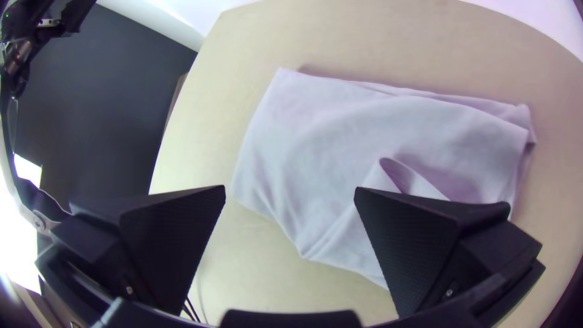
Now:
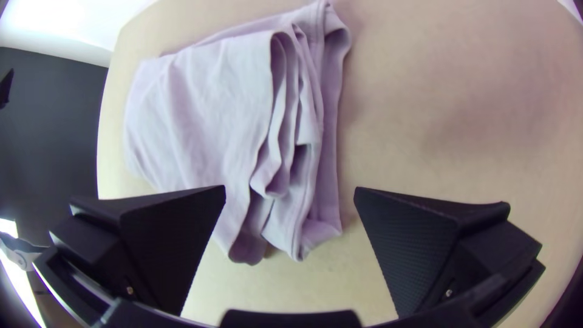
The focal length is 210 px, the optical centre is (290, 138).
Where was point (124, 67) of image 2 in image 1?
[230, 61]
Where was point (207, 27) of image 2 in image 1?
[385, 66]
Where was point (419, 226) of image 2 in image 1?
on the gripper
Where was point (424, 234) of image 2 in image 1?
on the gripper
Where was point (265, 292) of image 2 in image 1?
out of view
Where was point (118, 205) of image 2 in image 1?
on the gripper
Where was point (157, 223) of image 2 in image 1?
on the gripper
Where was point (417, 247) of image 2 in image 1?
on the gripper
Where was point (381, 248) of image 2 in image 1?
on the gripper
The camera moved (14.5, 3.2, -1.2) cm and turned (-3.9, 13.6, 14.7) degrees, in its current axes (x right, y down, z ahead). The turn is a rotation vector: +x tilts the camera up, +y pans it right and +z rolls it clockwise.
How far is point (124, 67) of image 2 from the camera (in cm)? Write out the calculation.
Same point in image 1: (230, 61)
Lens distortion: too large to triangulate
Estimated depth ≈ 37.6 cm
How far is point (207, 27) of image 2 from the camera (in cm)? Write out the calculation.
Same point in image 1: (385, 66)
Lens distortion: too large to triangulate
Estimated depth ≈ 23.9 cm
